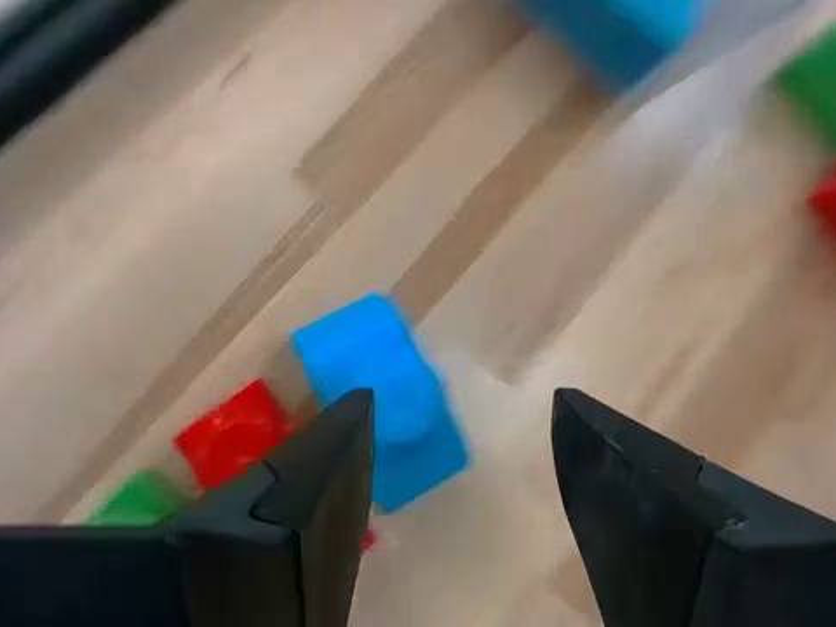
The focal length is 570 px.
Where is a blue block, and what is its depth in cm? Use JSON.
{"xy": [354, 347], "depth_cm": 16.0}
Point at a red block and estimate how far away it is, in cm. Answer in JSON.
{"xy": [234, 434], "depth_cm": 16.1}
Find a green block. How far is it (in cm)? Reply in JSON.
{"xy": [145, 502], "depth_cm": 15.9}
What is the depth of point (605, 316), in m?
0.218
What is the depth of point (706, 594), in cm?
6.0
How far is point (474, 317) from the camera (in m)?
0.206
